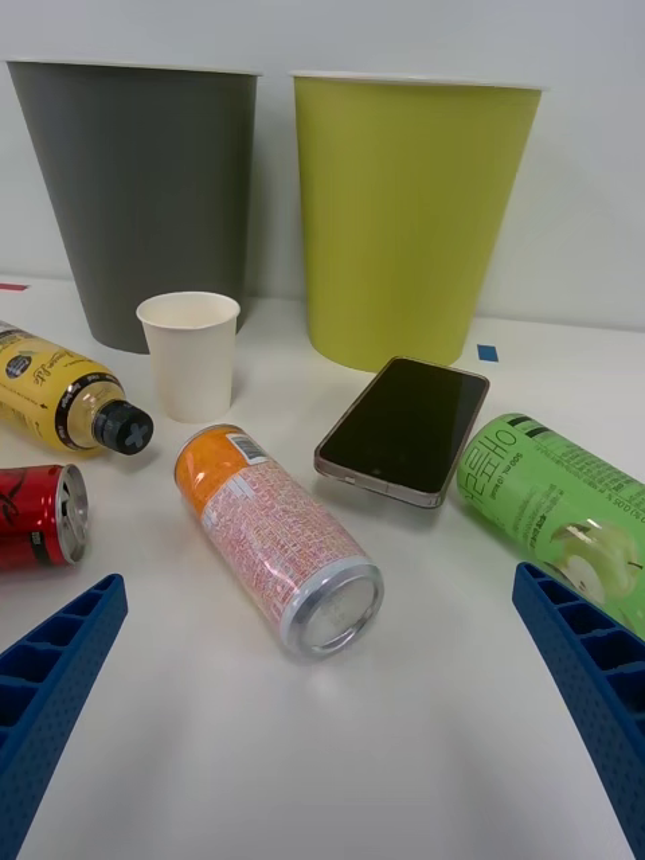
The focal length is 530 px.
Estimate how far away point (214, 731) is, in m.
0.214
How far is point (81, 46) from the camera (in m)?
0.512
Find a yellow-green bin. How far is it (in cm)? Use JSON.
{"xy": [410, 214], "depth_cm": 39.8}
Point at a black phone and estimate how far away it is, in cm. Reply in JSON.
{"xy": [402, 427], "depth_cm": 33.8}
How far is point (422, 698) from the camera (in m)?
0.230
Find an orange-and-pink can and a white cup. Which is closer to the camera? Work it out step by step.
Orange-and-pink can: pixel (274, 539), depth: about 23.9 cm
White cup: pixel (191, 352), depth: about 36.0 cm
Compare the depths: 23.9 < 36.0
Answer: orange-and-pink can
